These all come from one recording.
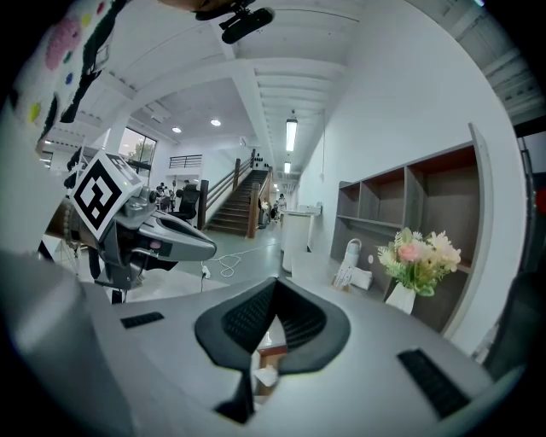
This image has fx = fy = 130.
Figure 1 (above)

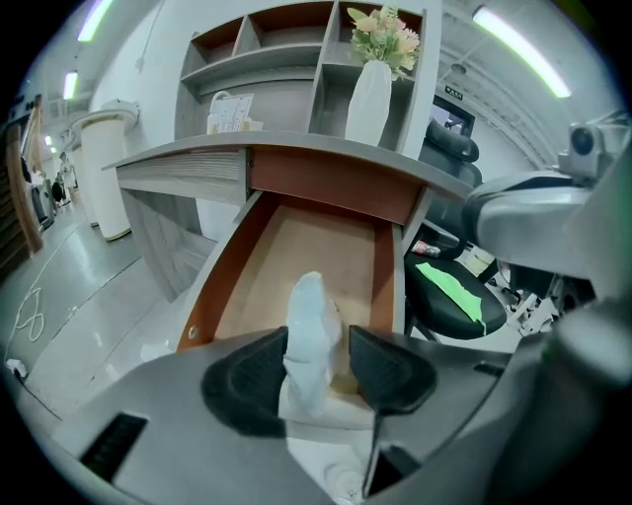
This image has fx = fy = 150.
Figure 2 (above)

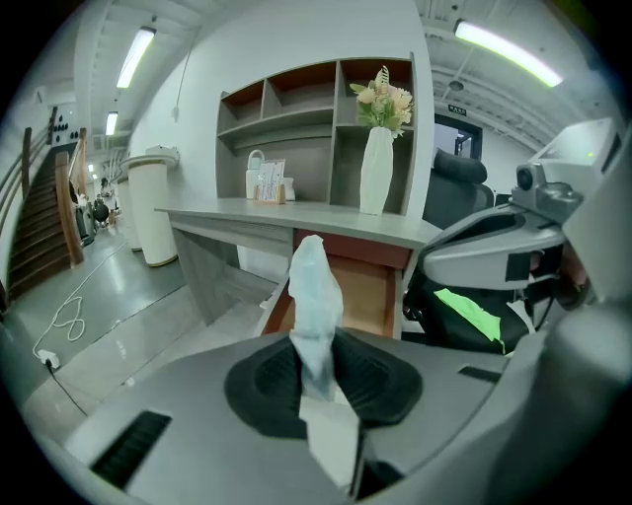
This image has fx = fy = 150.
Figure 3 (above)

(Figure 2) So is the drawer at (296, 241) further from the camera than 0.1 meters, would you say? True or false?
True
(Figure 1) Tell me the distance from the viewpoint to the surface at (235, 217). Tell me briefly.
3.48 meters, roughly.
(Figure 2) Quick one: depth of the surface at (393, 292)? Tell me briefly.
Somewhere near 0.13 meters.
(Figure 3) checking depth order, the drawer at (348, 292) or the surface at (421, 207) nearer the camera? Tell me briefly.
The drawer at (348, 292), by the look of it.
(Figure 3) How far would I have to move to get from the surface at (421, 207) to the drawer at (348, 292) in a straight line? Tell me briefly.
approx 0.48 meters
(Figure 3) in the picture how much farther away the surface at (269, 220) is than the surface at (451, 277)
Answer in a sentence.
I'd say 0.14 meters.
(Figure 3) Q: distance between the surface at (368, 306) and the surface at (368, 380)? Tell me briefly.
About 0.21 meters apart.
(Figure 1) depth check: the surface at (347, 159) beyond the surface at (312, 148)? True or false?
False
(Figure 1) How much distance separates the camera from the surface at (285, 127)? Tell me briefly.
2.57 meters, roughly.
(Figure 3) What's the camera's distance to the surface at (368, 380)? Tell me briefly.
Somewhere near 0.06 meters.
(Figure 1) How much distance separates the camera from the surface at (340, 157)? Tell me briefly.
1.20 meters from the camera.
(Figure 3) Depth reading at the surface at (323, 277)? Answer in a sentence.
It's roughly 0.09 meters from the lens.
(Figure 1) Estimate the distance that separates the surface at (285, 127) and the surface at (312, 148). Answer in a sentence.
I get 0.81 meters.
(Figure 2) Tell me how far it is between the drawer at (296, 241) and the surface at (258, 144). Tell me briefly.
0.14 meters or so.
